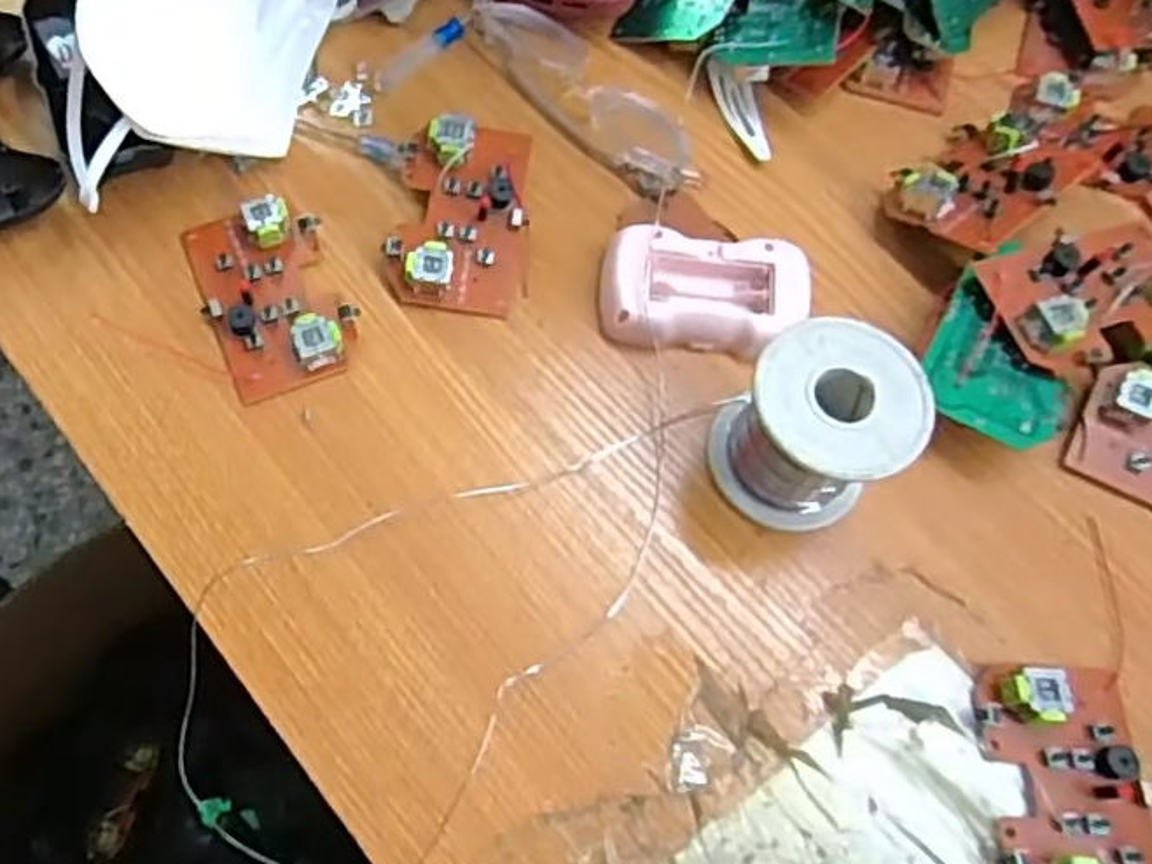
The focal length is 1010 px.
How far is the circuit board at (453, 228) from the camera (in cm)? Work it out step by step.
Opposite edges: (453, 114), (453, 312)
True span ≈ 8.8 cm
Span in the image = 312 - 114 = 198 px
Depth = focal length * true span / span in the image = 1010 * 8.8 / 198 = 44.9 cm
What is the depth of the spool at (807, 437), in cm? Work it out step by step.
Opposite edges: (899, 341), (732, 508)
True span ≈ 9.1 cm
Span in the image = sqrt((899 - 732)^2 + (508 - 341)^2) = 236 px
Depth = focal length * true span / span in the image = 1010 * 9.1 / 236 = 38.9 cm
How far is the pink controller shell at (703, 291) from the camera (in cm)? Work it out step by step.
Opposite edges: (598, 281), (811, 303)
True span ≈ 9.3 cm
Span in the image = sqrt((811 - 598)^2 + (303 - 281)^2) = 214 px
Depth = focal length * true span / span in the image = 1010 * 9.3 / 214 = 43.9 cm
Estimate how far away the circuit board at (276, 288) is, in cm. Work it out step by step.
Opposite edges: (241, 204), (318, 379)
True span ≈ 8.3 cm
Span in the image = sqrt((318 - 241)^2 + (379 - 204)^2) = 191 px
Depth = focal length * true span / span in the image = 1010 * 8.3 / 191 = 43.9 cm
